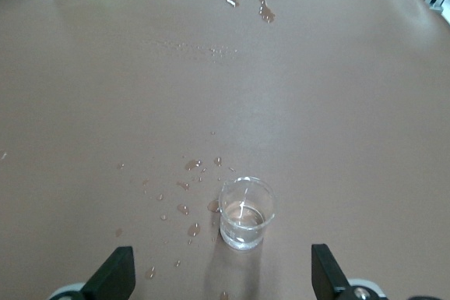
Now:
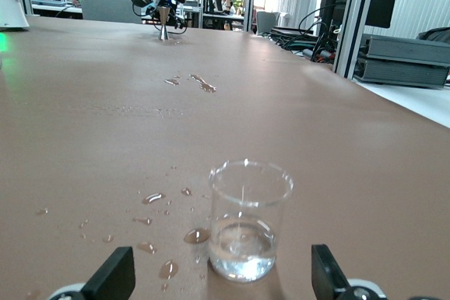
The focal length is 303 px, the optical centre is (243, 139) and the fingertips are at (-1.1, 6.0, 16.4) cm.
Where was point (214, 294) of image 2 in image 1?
[217, 253]
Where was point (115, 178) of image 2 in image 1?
[168, 139]
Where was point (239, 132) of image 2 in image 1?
[279, 92]
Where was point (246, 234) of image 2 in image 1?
[246, 215]
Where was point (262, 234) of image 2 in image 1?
[258, 217]
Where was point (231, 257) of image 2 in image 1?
[233, 231]
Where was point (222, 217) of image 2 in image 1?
[232, 205]
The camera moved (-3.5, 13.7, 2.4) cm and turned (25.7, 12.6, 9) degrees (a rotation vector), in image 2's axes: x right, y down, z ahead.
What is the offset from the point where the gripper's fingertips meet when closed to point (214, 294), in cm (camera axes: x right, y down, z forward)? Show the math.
Same point in image 1: (217, 253)
Lens distortion: small
Without the rotation = (217, 253) rotated by (-25.7, -12.6, -9) degrees = (164, 479)
Disparity in y = 479 - 294 = 185 px
Pixels from centre = 479 - 139 = 340 px
Depth = (focal length · move down - pixels from centre · move ahead) / disparity = (303 · 13.7 - 340 · 2.4) / 185 = (4151.1 - 816) / 185 = 3335.1 / 185 = 18.0 cm
Right of the camera ≈ -1.8 cm
Down from the camera ≈ 9.4 cm
Offset = (right, down, depth) - fingertips = (-1.8, 9.4, 18.0) - (-1.1, 6.0, 16.4) = (-0.7, 3.4, 1.6) cm
Between the fingers? no
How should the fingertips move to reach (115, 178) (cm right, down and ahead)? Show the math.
Same point in image 1: (168, 139)
Lens distortion: small
Without the rotation = (168, 139) rotated by (-25.7, -12.6, -9) degrees = (89, 313)
Disparity in y = 313 - 178 = 135 px
Pixels from centre = 313 - 139 = 174 px
Depth = (focal length · move down - pixels from centre · move ahead) / disparity = (303 · 13.7 - 174 · 2.4) / 135 = (4151.1 - 417.6) / 135 = 3733.5 / 135 = 27.7 cm
Right of the camera = (x - centre x) · depth / focal length = (115 - 243) · 27.7 / 303 = -11.7 cm
Down from the camera = (y - centre y) · depth / focal length = (178 - 139) · 27.7 / 303 = 3.6 cm
Offset = (right, down, depth) - fingertips = (-11.7, 3.6, 27.7) - (-1.1, 6.0, 16.4) = (-10.6, -2.4, 11.3) cm
Between the fingers? no
